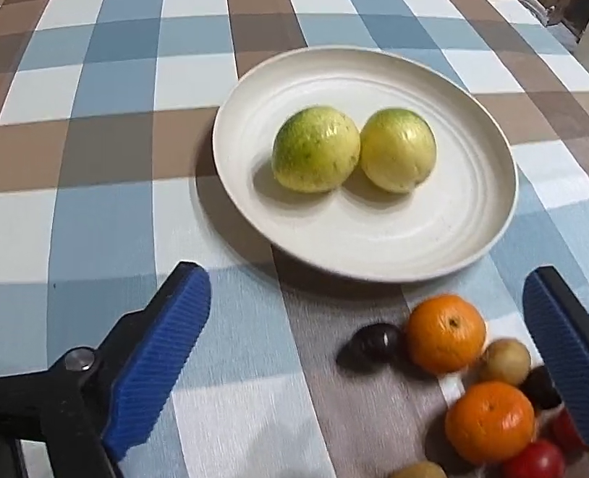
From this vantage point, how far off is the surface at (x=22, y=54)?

approx. 31.4 centimetres

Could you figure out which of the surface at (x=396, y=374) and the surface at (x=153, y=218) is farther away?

the surface at (x=153, y=218)

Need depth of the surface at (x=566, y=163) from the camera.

approx. 31.1 centimetres

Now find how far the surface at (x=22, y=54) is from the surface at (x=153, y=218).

approx. 22.1 centimetres

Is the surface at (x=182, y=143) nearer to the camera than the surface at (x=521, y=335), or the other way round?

the surface at (x=521, y=335)

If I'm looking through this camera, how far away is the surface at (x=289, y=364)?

approx. 21.6 centimetres

